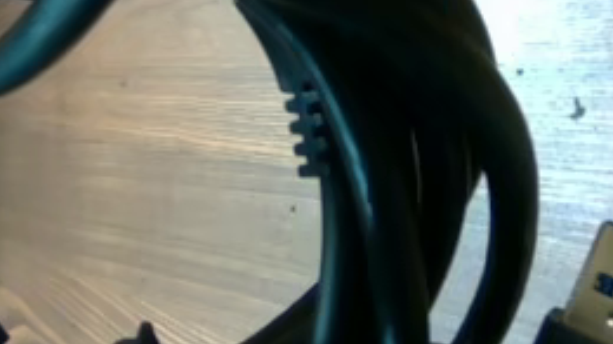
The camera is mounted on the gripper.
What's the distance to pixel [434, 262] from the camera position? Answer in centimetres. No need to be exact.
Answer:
10 centimetres
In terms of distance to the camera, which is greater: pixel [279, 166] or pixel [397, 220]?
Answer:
pixel [279, 166]
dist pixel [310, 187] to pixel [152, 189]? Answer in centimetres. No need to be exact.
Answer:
18 centimetres
